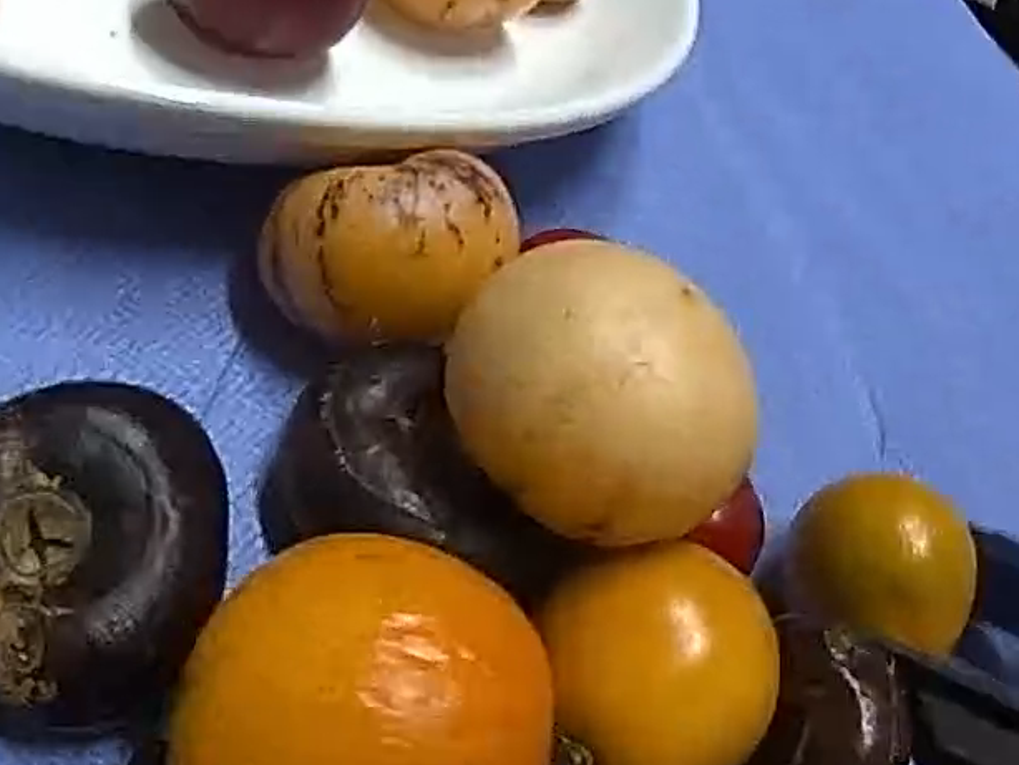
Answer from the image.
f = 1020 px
Ranking the pale round fruit at 594,392 and the large orange at 355,742 by depth, the farther comes out as the pale round fruit.
The camera depth at the dark brown fruit at 47,560 is 11.5 centimetres.
The real width of the pale round fruit at 594,392 is roughly 4.3 centimetres.
